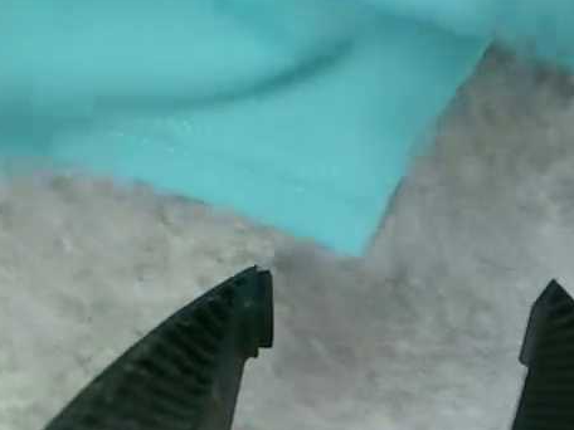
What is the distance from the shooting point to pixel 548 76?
0.113 meters

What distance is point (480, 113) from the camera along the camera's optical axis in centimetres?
11.8

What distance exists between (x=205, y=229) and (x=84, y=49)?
0.156 feet

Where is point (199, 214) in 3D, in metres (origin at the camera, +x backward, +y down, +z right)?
(-0.133, 0.000, -0.020)

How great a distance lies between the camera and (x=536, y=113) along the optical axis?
118 mm

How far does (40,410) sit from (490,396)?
13.7 cm

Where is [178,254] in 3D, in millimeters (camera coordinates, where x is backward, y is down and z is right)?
(-140, 10, -26)

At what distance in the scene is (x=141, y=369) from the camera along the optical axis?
0.098 metres

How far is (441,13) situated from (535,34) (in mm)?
19

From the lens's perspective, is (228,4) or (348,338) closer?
(228,4)

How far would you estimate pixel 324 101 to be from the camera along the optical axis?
0.378 ft

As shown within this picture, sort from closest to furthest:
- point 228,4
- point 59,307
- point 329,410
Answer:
point 228,4 < point 59,307 < point 329,410

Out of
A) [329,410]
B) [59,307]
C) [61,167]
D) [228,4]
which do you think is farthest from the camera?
[329,410]

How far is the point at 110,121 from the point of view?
118mm

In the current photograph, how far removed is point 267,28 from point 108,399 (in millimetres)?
69

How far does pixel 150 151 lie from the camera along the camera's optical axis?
12.2 cm

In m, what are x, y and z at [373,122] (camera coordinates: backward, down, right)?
(-0.118, -0.019, 0.018)

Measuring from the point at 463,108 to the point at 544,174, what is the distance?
27 millimetres

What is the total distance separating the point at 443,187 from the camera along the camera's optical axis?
129mm

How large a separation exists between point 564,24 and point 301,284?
0.272ft

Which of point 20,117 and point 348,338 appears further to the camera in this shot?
point 348,338

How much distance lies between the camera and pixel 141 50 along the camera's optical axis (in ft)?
0.355

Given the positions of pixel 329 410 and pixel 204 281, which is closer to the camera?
pixel 204 281
